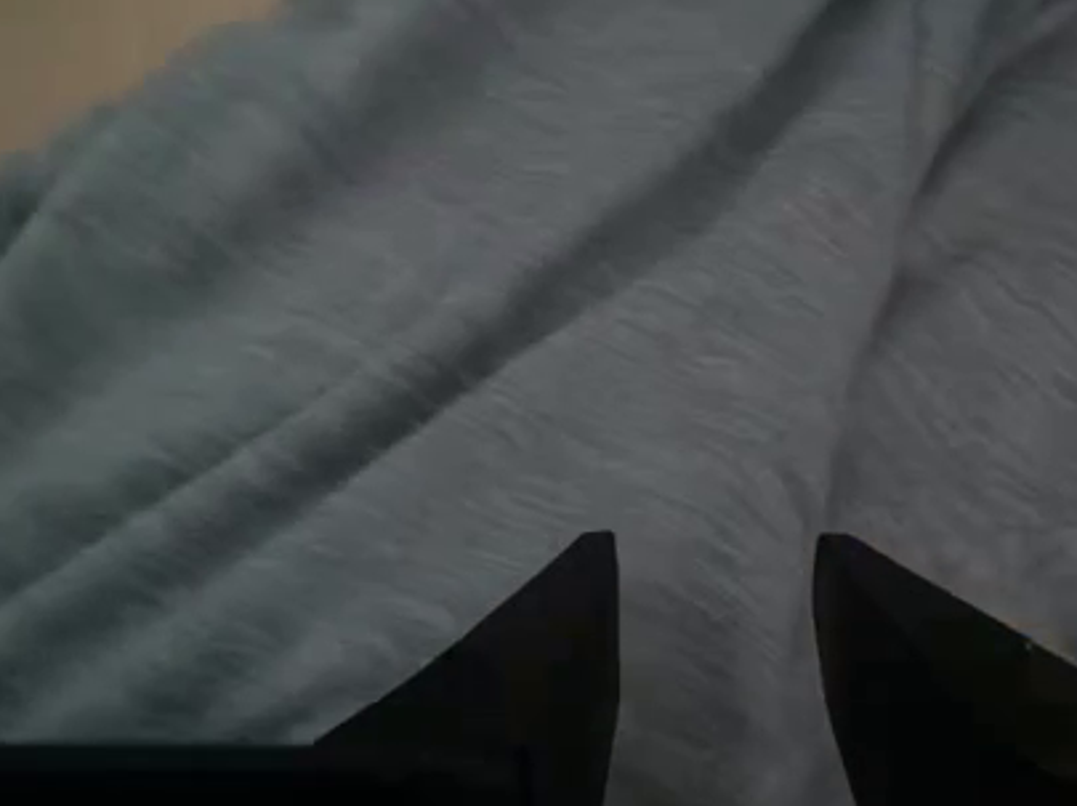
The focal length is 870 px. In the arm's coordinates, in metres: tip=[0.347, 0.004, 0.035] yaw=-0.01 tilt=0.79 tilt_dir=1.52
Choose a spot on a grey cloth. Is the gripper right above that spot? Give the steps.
Grey cloth: at (652, 238)
Going straight down, the gripper lands at: (691, 628)
Error right in the image ≈ -0.007 m
Error up in the image ≈ 0.079 m
Image right, in the arm's axes = (cos(yaw), sin(yaw)) = (cos(-0.01), sin(-0.01)) = (1.000, -0.010)
Image up, in the arm's axes = (-sin(yaw), cos(yaw)) = (0.010, 1.000)
Move = error right × image right + error up × image up = -0.007 × (1.000, -0.010) + 0.079 × (0.010, 1.000) = (-0.006, 0.079) m
Goal = tip + move = (0.347, 0.004) + (-0.006, 0.079) = (0.341, 0.083) m
Length of the move = √((-0.006)² + 0.079²) = 0.079 m
Lined up (within 0.02 m)? 0.079 ≥ 0.02, so no
